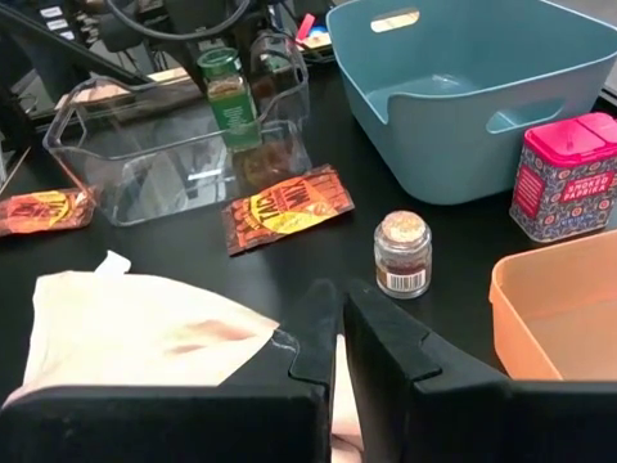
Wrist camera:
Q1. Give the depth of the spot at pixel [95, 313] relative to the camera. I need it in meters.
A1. It's roughly 0.343 m from the lens.

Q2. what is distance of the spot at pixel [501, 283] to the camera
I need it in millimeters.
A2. It's roughly 251 mm from the lens.

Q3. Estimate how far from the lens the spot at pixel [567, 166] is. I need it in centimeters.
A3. It's 28.2 cm away.

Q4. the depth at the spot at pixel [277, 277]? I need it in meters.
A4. Its depth is about 0.354 m.

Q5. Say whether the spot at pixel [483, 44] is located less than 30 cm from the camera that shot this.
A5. no

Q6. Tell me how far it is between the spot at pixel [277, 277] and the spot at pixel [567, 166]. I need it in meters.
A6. Around 0.231 m.

